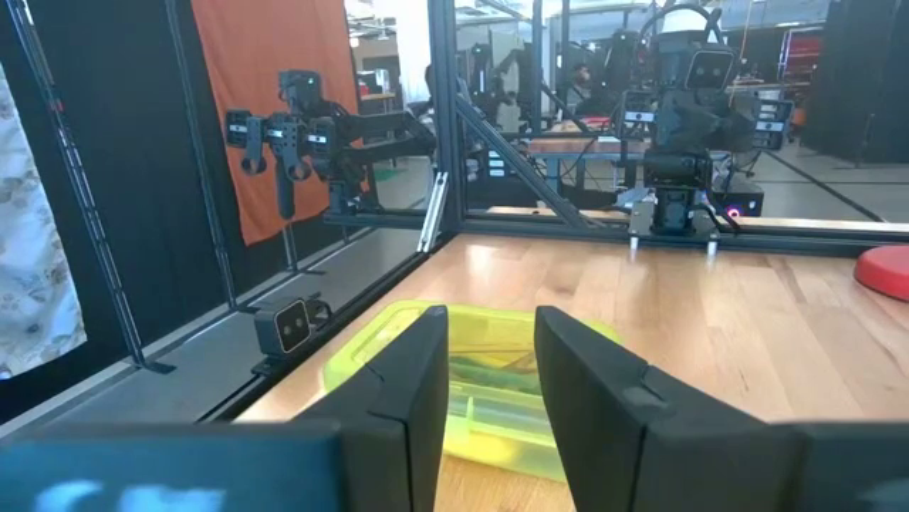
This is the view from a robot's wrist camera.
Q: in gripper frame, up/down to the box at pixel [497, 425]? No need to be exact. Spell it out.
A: down six inches
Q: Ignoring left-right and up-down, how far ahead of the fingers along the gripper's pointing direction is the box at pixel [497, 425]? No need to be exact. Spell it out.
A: six inches
